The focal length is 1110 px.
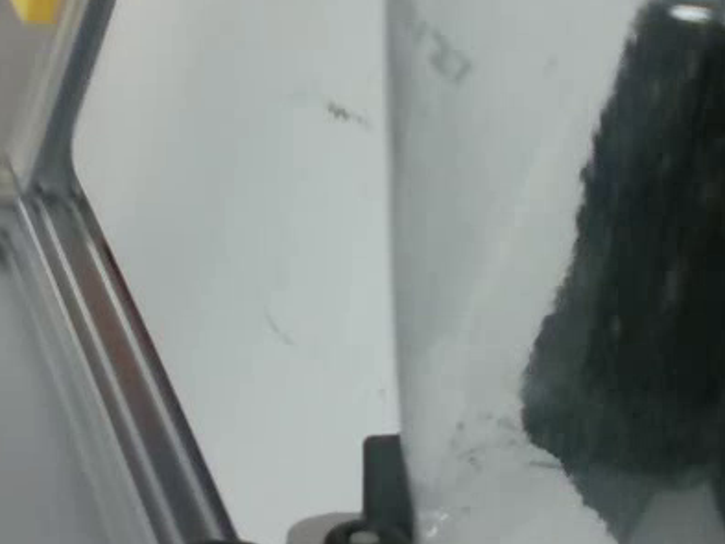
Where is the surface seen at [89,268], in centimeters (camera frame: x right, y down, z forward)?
(-22.9, -0.3, 94.4)

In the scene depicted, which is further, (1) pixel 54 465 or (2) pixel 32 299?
(2) pixel 32 299

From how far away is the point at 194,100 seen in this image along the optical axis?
0.649 meters

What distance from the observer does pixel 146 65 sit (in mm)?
701

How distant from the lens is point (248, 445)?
1.926ft

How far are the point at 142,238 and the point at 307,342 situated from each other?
19.6cm

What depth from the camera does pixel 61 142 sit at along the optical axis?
0.940 meters

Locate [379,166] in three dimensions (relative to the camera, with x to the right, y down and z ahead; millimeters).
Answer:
(8, -48, 505)

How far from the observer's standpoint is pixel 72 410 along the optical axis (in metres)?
0.847

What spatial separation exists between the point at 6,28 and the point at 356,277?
2.823ft

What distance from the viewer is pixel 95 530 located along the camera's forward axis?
792 millimetres

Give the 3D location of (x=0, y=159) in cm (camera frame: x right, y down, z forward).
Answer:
(-31.1, -9.7, 97.4)

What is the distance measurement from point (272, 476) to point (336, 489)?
5.7 centimetres

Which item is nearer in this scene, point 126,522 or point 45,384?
point 126,522

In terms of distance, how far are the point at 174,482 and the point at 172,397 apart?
0.087m

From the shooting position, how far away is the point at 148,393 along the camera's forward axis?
0.853 meters

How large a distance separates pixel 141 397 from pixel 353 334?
0.377 m

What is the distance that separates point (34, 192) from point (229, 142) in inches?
15.63

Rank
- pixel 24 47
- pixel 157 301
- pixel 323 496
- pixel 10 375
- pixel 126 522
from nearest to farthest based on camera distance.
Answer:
pixel 323 496 < pixel 157 301 < pixel 126 522 < pixel 10 375 < pixel 24 47

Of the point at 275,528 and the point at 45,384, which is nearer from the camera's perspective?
the point at 275,528

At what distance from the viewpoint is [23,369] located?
2.878 ft

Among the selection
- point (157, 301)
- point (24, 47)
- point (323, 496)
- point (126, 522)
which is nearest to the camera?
point (323, 496)

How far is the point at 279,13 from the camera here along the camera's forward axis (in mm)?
578
